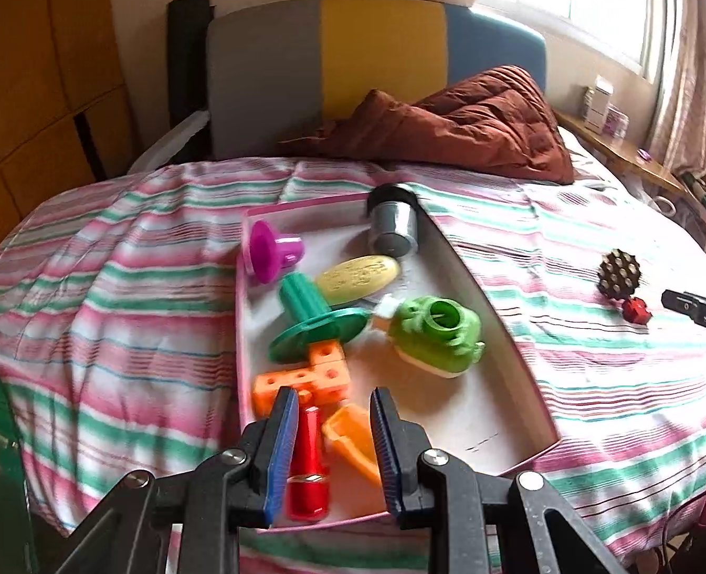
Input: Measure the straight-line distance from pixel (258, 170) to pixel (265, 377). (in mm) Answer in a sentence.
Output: The estimated distance from pixel (265, 377) to pixel (258, 170) is 358 millimetres.
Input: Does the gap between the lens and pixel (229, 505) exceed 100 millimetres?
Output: no
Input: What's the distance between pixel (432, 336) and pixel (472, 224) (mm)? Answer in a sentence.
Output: From pixel (432, 336) to pixel (472, 224) it is 217 millimetres.
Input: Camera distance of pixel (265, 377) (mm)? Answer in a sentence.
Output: Measured from the camera, pixel (265, 377) is 197 millimetres away.
